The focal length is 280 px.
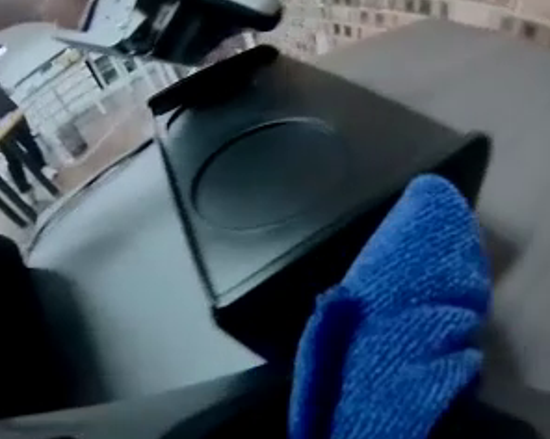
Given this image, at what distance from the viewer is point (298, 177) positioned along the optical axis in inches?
5.13

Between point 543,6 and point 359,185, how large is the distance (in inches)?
25.84

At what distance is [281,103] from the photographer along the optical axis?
7.35 inches

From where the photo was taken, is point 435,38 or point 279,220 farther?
point 435,38

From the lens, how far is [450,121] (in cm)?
23.6

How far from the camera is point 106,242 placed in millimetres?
272

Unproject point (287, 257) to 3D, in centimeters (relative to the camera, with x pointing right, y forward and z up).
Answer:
(0.4, 9.1, -1.2)

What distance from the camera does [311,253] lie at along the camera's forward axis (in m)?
0.092

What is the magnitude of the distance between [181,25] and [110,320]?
23.9 cm

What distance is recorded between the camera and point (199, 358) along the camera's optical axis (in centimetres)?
16.9

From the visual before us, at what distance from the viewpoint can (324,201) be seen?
11.4 cm

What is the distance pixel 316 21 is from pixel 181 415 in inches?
54.36

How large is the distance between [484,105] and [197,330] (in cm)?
34.4

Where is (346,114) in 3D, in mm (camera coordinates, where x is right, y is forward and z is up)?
(40, 155, 62)

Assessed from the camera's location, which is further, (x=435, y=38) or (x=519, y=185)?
(x=435, y=38)

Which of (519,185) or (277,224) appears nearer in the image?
(277,224)

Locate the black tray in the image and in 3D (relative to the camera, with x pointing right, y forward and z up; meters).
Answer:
(264, 170), at (-0.005, 0.142, 0.025)

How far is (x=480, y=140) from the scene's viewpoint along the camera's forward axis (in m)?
0.104

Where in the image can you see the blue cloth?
[391,307]
